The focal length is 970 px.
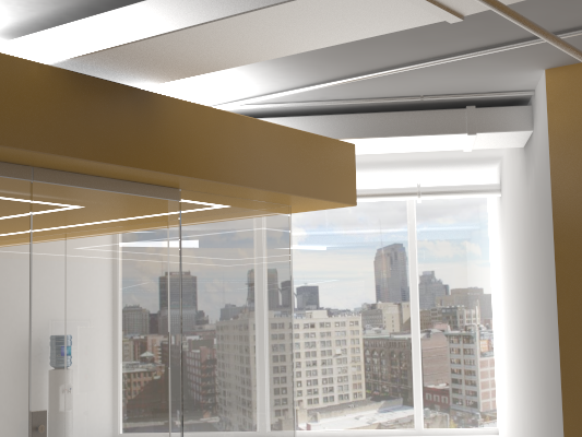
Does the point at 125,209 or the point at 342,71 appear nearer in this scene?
the point at 125,209

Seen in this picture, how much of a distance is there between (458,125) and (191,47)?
15.1 feet

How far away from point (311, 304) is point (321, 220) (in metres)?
1.58

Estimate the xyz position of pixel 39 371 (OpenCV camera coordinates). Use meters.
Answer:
(-2.01, 1.23, 7.79)

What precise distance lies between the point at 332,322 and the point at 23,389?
10.6 meters

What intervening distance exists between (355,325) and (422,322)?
1.22 metres

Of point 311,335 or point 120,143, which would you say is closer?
point 120,143

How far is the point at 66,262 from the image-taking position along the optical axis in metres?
8.11

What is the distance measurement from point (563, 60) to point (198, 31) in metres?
4.27

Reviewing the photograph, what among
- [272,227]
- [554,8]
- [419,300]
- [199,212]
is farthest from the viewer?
[419,300]

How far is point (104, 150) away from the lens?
788 cm

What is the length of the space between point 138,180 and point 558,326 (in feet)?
14.2

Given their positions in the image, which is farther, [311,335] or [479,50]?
[311,335]

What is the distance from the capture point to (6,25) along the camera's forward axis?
8166 millimetres

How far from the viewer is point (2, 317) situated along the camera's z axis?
756cm

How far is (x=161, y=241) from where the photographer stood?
9.01 metres

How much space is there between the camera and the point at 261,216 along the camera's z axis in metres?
10.2

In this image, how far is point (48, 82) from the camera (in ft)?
24.6

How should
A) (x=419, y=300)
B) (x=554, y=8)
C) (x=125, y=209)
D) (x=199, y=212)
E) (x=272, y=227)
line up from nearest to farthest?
(x=554, y=8), (x=125, y=209), (x=199, y=212), (x=272, y=227), (x=419, y=300)

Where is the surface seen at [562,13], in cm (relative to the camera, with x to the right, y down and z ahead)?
(229, -172, 811)

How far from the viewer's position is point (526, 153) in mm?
11616

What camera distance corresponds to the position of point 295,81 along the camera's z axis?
33.2ft

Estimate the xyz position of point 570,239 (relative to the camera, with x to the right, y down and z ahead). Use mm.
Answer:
(2769, 211, 9526)
